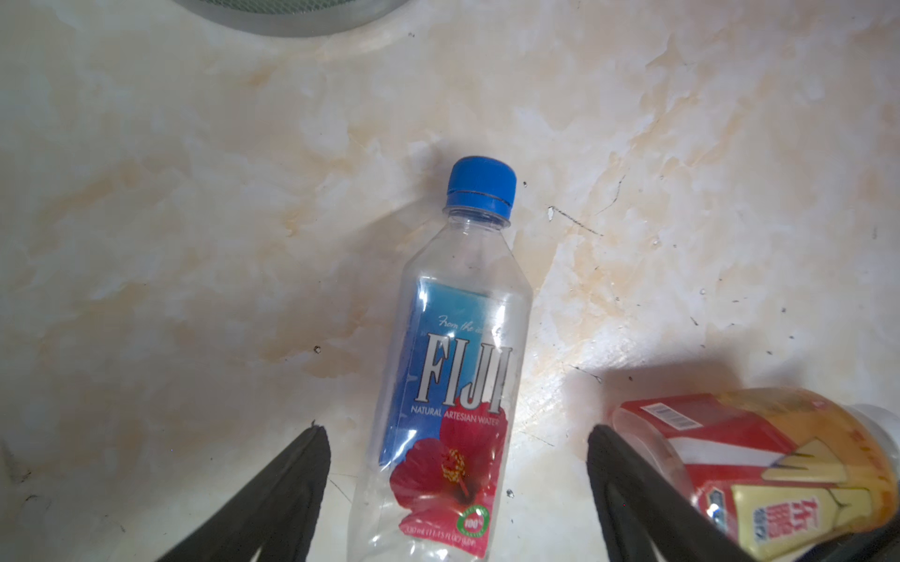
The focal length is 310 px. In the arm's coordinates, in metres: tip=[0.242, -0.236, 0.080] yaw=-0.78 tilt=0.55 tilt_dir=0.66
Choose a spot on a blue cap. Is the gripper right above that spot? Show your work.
Blue cap: pixel (483, 178)
Going straight down, the gripper lands at: (447, 420)
Offset right in the picture ~ 0.017 m
Offset up in the picture ~ 0.088 m
Picture right, in the arm's axes = (cos(yaw), sin(yaw)) = (cos(-0.78), sin(-0.78)) = (0.711, -0.703)
Picture up, in the arm's axes = (-sin(yaw), cos(yaw)) = (0.703, 0.711)
Move = offset right * picture right + offset up * picture up = 0.017 * (0.711, -0.703) + 0.088 * (0.703, 0.711) = (0.074, 0.051) m
Goal = tip + move = (0.242, -0.236) + (0.074, 0.051) = (0.316, -0.185) m
Length of the move = sqrt(0.074**2 + 0.051**2) = 0.090 m
Lined up (within 0.02 m)? 0.090 >= 0.02, so no
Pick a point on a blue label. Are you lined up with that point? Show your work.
Blue label: pixel (454, 366)
Going straight down, the gripper lands at: (447, 420)
Offset right in the picture ~ 0.003 m
Offset up in the picture ~ 0.018 m
Picture right, in the arm's axes = (cos(yaw), sin(yaw)) = (cos(-0.78), sin(-0.78)) = (0.711, -0.703)
Picture up, in the arm's axes = (-sin(yaw), cos(yaw)) = (0.703, 0.711)
Move = offset right * picture right + offset up * picture up = 0.003 * (0.711, -0.703) + 0.018 * (0.703, 0.711) = (0.015, 0.011) m
Goal = tip + move = (0.242, -0.236) + (0.015, 0.011) = (0.257, -0.225) m
Length of the move = sqrt(0.015**2 + 0.011**2) = 0.019 m
Lined up (within 0.02 m)? 0.019 < 0.02, so yes
